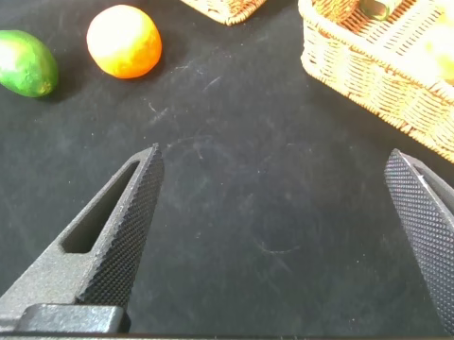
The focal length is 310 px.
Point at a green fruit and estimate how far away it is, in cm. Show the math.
Location: (21, 62)
Edges: (4, 85), (38, 40)
Apparent size = sqrt((38 - 4)^2 + (85 - 40)^2) = 56 px
Actual size ≈ 6.1 cm
Distance = focal length * actual size / apparent size = 310 * 6.1 / 56 = 33.8 cm
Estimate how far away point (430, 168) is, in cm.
24.7
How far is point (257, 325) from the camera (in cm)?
23.0
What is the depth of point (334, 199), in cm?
25.4
